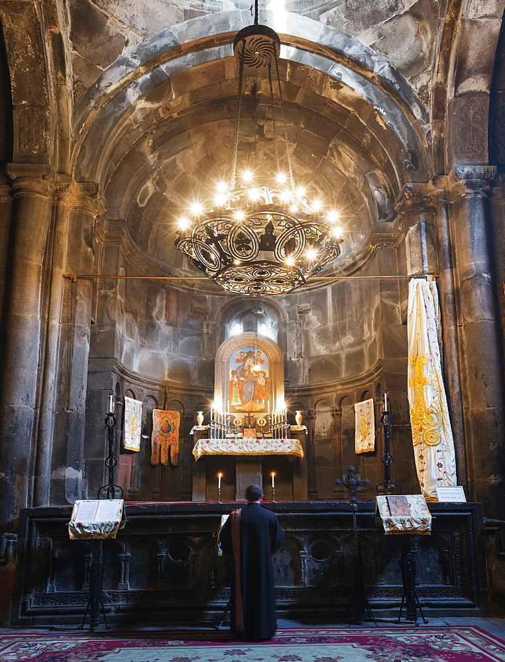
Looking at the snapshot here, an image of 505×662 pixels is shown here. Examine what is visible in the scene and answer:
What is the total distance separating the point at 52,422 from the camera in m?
9.58

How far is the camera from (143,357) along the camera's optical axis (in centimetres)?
1399

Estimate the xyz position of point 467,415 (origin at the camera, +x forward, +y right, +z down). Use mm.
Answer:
(9711, 3398, 1335)

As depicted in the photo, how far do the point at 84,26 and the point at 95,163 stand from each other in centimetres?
245

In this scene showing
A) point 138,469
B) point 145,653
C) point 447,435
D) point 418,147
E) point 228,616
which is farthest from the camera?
point 138,469

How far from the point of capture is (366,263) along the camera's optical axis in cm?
1366

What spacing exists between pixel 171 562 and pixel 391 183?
8.31 metres

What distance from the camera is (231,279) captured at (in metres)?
8.96

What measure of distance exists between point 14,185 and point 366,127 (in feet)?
22.1

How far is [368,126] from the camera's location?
1216 centimetres

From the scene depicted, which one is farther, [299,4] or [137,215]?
[137,215]

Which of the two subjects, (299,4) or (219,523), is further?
(299,4)

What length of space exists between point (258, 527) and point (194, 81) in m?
9.16

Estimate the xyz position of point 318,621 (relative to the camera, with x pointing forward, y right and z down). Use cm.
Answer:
(747, 80, 354)

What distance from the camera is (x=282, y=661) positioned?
19.2ft

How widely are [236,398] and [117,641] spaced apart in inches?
329

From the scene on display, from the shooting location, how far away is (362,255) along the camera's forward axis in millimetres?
13719

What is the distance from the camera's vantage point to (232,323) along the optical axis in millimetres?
16375

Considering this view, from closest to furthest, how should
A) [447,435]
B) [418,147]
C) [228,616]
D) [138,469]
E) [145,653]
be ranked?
[145,653], [228,616], [447,435], [418,147], [138,469]

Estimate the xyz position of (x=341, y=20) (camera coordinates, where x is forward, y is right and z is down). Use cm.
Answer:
(1166, 169, -591)

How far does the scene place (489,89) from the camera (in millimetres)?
10930

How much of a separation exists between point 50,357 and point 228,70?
6.78 meters

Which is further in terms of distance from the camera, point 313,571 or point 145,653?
point 313,571
